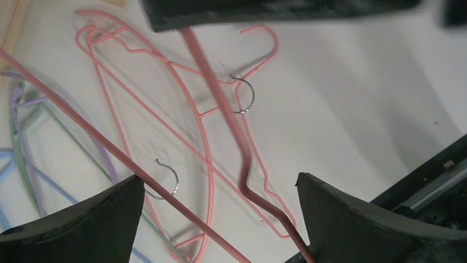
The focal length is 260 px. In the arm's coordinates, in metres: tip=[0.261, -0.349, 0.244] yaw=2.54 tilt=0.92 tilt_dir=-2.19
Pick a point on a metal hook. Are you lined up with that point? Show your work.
Metal hook: at (159, 198)
Going straight down, the gripper lands at: (218, 166)
Gap right in the picture ≈ -0.086 m
Gap up in the picture ≈ -0.046 m
Picture right, in the arm's axes = (cos(yaw), sin(yaw)) = (cos(2.54), sin(2.54)) = (-0.824, 0.566)
Picture up, in the arm's axes = (-sin(yaw), cos(yaw)) = (-0.566, -0.824)
Move = gap right × picture right + gap up × picture up = -0.086 × (-0.824, 0.566) + (-0.046) × (-0.566, -0.824) = (0.097, -0.011) m
Goal = tip + move = (0.261, -0.349) + (0.097, -0.011) = (0.358, -0.360) m
Distance to move = √(0.097² + (-0.011)²) = 0.098 m
Lined up (within 0.02 m)? 0.098 ≥ 0.02, so no
